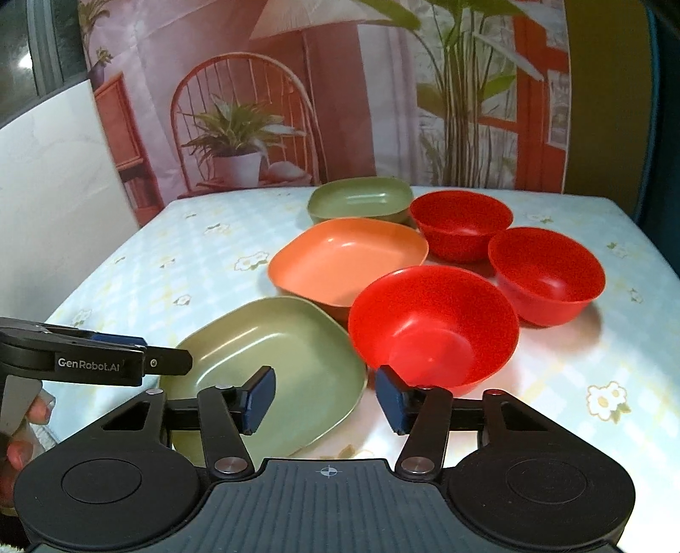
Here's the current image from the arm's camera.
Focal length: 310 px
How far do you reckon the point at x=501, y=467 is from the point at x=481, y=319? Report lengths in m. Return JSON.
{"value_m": 0.187}
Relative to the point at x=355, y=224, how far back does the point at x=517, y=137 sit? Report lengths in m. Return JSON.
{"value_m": 0.079}
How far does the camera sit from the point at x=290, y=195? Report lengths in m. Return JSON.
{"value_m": 0.559}
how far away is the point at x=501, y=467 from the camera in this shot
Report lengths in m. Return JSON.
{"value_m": 0.051}
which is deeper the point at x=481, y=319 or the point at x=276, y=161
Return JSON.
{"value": "point at x=276, y=161"}
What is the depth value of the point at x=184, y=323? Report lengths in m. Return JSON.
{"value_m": 0.322}
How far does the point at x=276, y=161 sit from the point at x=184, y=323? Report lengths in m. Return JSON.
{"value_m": 0.483}
